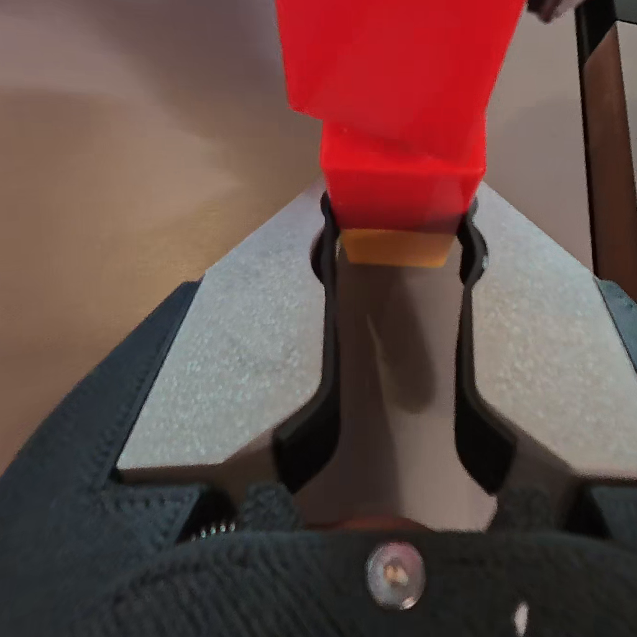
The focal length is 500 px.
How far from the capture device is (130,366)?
0.085 metres

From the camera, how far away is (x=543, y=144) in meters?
0.176

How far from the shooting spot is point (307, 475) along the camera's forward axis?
0.272 feet

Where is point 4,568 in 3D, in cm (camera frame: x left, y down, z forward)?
(3.2, 2.5, 6.6)

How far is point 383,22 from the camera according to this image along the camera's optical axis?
0.057 metres

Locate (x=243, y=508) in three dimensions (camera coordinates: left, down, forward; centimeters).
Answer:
(0.8, 2.1, 6.6)

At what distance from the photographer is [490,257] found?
3.70 inches

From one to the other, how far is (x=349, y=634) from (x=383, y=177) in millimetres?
69

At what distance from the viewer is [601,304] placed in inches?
3.24

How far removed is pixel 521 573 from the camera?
0.173 ft

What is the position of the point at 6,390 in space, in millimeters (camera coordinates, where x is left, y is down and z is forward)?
(82, 16, 159)

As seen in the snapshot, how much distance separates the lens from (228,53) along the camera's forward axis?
0.599 feet

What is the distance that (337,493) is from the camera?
0.503 ft
